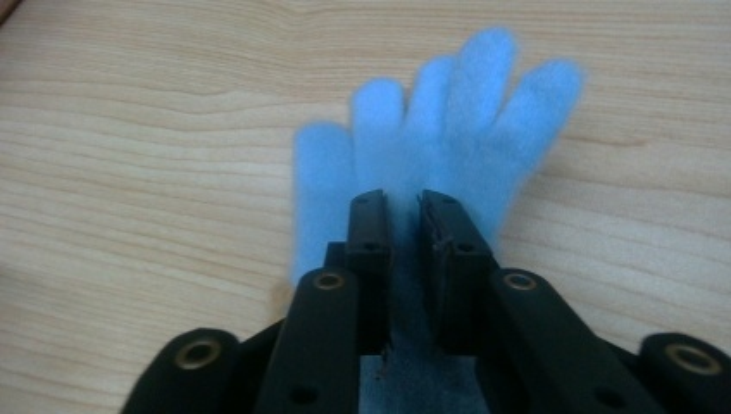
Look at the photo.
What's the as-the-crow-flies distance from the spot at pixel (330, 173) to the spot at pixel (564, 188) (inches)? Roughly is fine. Best guess: 3 inches.
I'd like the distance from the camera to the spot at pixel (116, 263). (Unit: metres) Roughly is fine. About 0.13 metres from the camera.
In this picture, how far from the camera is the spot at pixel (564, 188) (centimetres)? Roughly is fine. About 12 centimetres.
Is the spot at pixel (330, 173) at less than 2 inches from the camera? No.
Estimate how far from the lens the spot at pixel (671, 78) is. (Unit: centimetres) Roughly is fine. The camera is 13 centimetres from the spot at pixel (671, 78).
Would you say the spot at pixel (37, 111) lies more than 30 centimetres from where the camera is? No.
